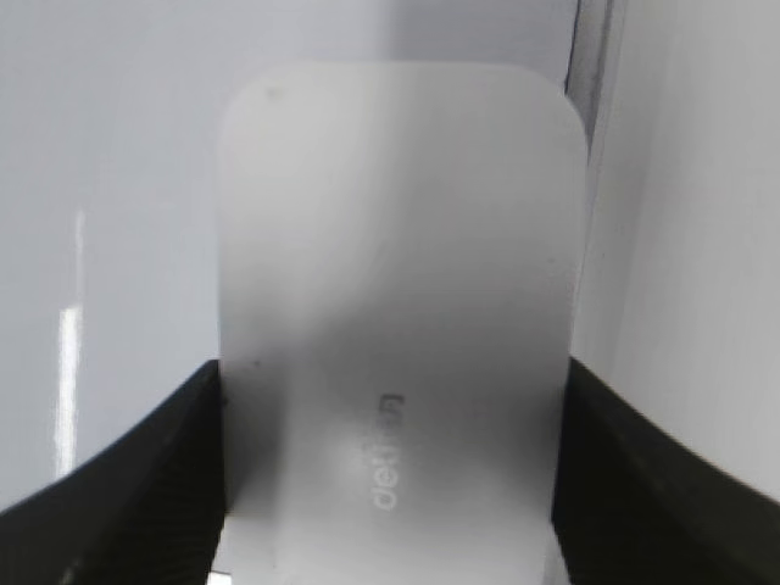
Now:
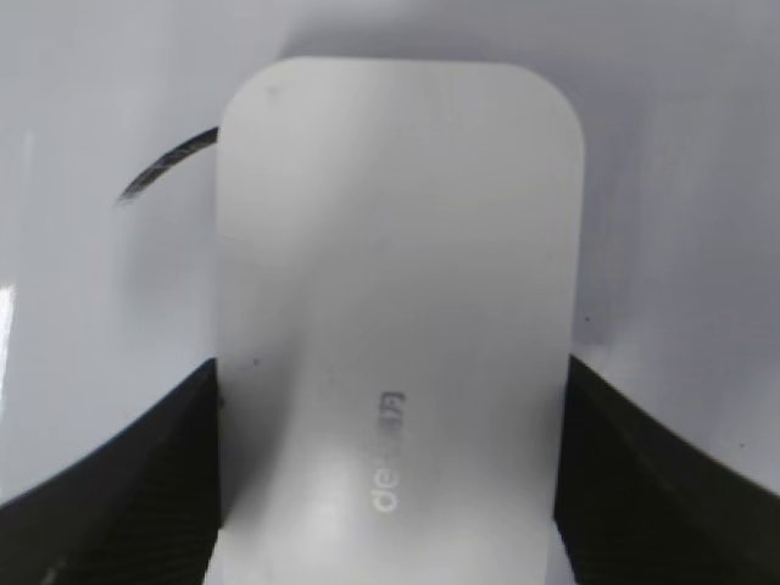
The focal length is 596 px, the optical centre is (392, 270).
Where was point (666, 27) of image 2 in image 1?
out of view
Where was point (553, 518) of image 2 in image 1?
on the gripper
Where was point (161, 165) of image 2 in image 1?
out of view
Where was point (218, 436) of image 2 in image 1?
on the gripper
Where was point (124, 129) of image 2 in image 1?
out of view
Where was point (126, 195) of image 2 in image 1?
out of view
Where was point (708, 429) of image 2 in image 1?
out of view
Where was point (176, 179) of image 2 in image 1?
out of view
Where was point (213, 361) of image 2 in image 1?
on the gripper
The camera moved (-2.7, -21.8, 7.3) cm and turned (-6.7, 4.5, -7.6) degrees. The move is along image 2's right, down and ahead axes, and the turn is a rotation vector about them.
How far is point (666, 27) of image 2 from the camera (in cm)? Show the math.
In image 1: out of view, so can't triangulate
Estimated depth ≈ 12.8 cm
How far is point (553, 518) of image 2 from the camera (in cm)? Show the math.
In image 1: it moves with the camera, so can't triangulate
Estimated depth ≈ 11.1 cm
